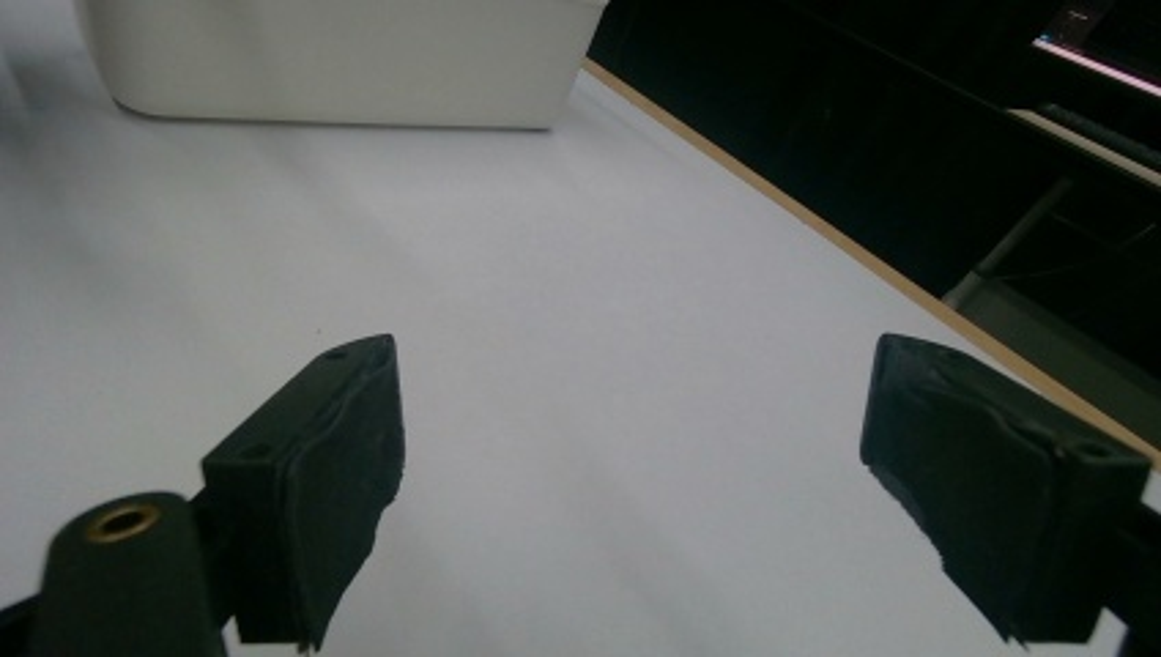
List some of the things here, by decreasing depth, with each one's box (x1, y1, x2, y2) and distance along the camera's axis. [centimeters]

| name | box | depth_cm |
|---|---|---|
| black keyboard | [1035, 104, 1161, 172] | 119.4 |
| white plastic bin | [77, 0, 605, 129] | 36.8 |

